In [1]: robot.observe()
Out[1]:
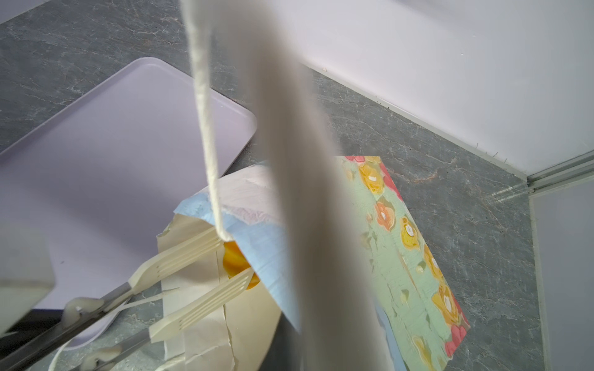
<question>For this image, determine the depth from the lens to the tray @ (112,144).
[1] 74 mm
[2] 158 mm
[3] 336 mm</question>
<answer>3</answer>
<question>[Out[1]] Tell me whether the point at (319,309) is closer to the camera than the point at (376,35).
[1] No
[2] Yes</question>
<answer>2</answer>
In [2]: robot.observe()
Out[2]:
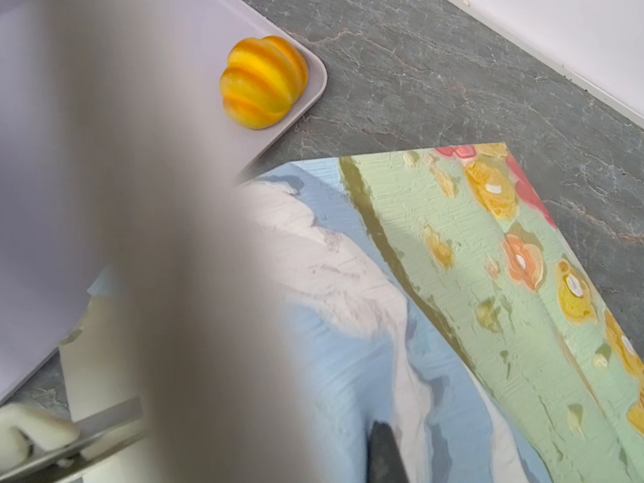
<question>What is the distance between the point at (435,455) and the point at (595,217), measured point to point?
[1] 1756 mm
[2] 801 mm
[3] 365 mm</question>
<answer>3</answer>
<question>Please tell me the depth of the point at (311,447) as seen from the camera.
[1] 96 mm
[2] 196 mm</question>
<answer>1</answer>
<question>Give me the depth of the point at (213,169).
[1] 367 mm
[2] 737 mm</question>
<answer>1</answer>
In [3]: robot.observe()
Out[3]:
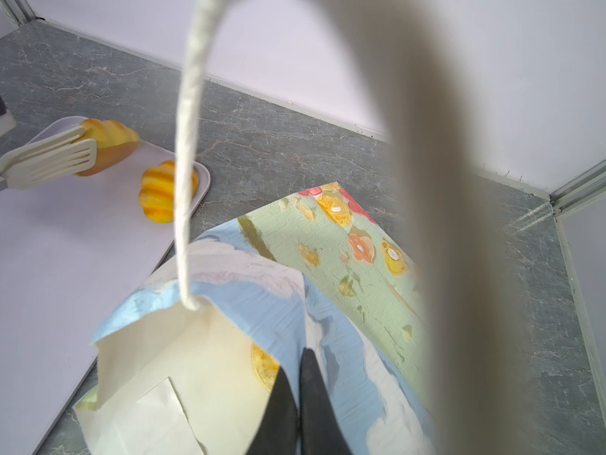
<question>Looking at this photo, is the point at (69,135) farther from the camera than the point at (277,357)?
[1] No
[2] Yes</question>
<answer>2</answer>
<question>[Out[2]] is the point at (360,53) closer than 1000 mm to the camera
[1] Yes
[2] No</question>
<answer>1</answer>
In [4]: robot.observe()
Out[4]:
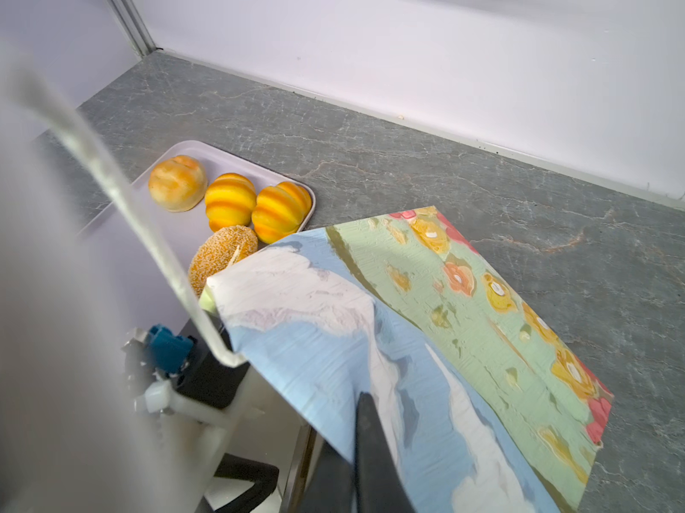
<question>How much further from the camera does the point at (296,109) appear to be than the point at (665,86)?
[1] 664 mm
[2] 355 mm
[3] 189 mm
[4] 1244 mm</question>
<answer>3</answer>
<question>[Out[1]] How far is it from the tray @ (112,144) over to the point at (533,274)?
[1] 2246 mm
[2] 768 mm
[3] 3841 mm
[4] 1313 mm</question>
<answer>2</answer>
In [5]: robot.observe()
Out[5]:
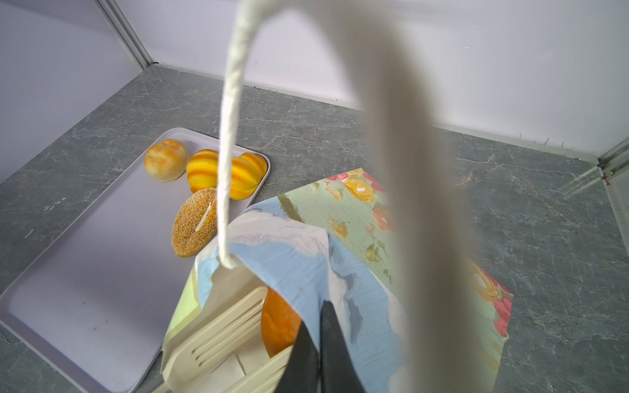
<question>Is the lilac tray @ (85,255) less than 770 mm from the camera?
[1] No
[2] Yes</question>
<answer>2</answer>
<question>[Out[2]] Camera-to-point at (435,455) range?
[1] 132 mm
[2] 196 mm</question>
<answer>1</answer>
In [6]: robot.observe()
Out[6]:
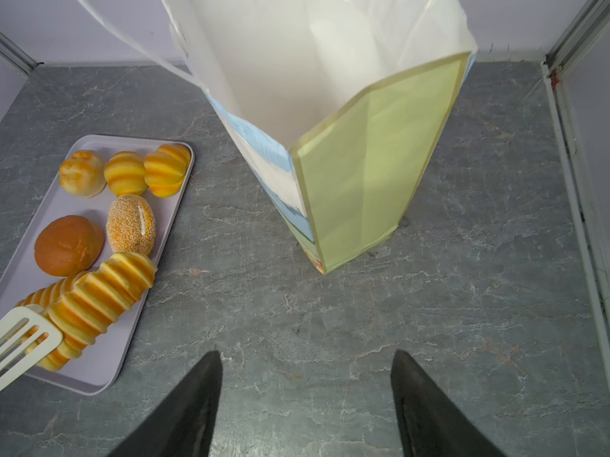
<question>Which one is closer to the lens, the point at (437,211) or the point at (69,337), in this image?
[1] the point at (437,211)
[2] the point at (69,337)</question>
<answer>2</answer>
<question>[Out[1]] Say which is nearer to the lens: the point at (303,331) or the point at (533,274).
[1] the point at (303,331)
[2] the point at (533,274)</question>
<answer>1</answer>
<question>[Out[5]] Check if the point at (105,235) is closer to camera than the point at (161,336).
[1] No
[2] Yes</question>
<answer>1</answer>
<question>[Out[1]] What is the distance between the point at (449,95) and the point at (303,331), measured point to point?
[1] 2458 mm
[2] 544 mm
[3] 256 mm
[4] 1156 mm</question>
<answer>2</answer>
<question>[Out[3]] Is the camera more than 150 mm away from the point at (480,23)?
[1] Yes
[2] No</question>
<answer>1</answer>
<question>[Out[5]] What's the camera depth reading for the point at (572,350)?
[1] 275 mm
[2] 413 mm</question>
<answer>1</answer>
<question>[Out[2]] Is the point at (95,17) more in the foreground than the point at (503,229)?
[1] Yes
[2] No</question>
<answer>2</answer>
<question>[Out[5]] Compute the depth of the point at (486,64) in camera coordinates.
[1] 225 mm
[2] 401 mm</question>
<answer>2</answer>
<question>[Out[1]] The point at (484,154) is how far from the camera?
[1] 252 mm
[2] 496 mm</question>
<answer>2</answer>
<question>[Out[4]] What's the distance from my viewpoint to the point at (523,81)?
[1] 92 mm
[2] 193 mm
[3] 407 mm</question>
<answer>3</answer>
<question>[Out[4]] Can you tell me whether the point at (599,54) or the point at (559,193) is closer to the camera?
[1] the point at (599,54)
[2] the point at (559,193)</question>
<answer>1</answer>
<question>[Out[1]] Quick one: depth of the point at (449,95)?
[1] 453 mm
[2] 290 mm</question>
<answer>1</answer>
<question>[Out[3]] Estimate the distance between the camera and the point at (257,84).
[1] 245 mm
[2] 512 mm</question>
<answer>2</answer>
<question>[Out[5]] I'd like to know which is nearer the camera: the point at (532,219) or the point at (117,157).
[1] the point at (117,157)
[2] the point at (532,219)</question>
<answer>2</answer>
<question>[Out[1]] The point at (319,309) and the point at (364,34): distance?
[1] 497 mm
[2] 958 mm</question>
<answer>1</answer>
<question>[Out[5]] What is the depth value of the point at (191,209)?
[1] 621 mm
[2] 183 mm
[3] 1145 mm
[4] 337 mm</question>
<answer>4</answer>
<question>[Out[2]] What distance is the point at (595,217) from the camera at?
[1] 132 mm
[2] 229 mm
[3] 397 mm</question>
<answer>3</answer>
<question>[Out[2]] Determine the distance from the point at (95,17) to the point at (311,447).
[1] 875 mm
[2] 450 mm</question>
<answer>2</answer>
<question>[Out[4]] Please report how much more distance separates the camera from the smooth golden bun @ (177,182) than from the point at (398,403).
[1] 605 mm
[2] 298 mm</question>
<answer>2</answer>
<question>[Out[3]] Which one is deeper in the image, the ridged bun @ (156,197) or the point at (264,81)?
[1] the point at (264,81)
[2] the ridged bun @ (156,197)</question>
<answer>1</answer>
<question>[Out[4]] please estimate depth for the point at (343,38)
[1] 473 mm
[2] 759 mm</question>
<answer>1</answer>
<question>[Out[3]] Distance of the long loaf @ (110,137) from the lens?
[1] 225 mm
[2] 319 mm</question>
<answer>2</answer>
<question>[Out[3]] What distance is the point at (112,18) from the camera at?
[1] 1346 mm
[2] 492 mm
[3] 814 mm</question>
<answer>2</answer>
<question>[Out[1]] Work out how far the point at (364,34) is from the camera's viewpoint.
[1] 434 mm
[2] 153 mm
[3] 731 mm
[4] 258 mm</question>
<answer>1</answer>
